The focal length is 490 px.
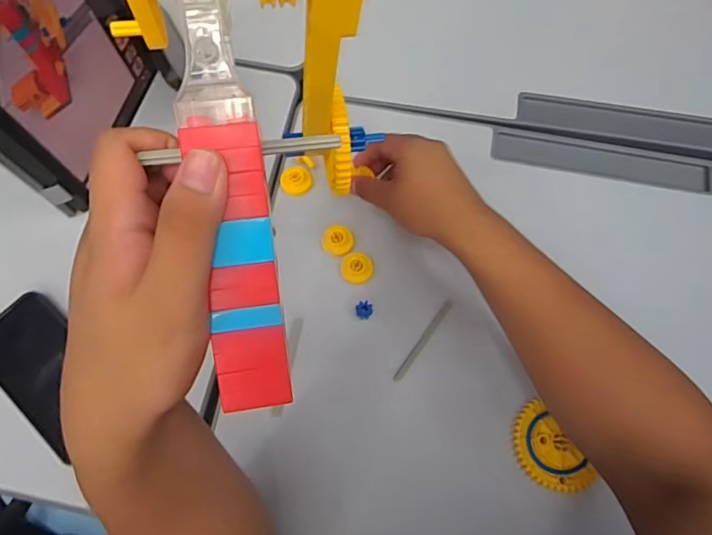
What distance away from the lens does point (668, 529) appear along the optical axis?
12.94 inches

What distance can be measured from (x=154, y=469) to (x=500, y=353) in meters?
0.335

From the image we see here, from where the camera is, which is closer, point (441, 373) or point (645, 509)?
point (645, 509)

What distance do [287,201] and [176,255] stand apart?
1.117 ft

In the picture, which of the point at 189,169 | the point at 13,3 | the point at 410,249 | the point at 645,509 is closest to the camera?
the point at 189,169

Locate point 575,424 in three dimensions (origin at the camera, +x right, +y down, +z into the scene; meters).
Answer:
(0.167, 0.119, 0.376)

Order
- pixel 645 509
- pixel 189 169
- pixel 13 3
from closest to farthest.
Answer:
pixel 189 169, pixel 645 509, pixel 13 3

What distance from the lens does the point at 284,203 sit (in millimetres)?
522

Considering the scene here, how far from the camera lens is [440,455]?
0.448 meters

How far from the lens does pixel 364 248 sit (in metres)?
0.511

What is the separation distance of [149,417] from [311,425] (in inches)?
10.57

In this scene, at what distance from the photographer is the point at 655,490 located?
0.335 metres

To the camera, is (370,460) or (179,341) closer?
(179,341)

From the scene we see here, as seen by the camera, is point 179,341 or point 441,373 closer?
point 179,341

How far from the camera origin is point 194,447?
27.1cm

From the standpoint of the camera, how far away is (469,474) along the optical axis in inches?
17.24

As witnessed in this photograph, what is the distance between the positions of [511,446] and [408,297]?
0.546 feet

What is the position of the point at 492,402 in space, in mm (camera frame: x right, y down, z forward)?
(127, 126, 461)

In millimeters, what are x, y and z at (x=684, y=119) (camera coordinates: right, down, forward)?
(379, -170, 570)

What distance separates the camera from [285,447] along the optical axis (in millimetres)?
453

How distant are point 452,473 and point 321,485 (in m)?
0.118

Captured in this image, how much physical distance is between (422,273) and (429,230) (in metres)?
0.108

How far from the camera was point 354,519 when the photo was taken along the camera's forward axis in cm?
43.7
